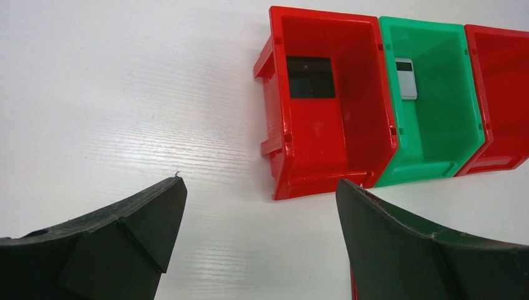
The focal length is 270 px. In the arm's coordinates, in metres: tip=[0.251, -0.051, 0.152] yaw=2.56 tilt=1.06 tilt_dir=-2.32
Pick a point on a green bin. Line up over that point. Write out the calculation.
Green bin: pixel (438, 130)
Spot straight below the gripper: (226, 188)
Error right in the picture ~ 0.266 m
Error up in the picture ~ 0.074 m
Picture right, in the arm's axes = (cos(yaw), sin(yaw)) = (cos(2.56), sin(2.56)) = (-0.836, 0.549)
Picture up, in the arm's axes = (-sin(yaw), cos(yaw)) = (-0.549, -0.836)
Move = error right * picture right + error up * picture up = 0.266 * (-0.836, 0.549) + 0.074 * (-0.549, -0.836) = (-0.263, 0.084) m
Goal = tip + move = (0.251, -0.051) + (-0.263, 0.084) = (-0.012, 0.033) m
Length of the move = sqrt((-0.263)**2 + 0.084**2) = 0.276 m
Already lined up (within 0.02 m)? 0.276 >= 0.02, so no
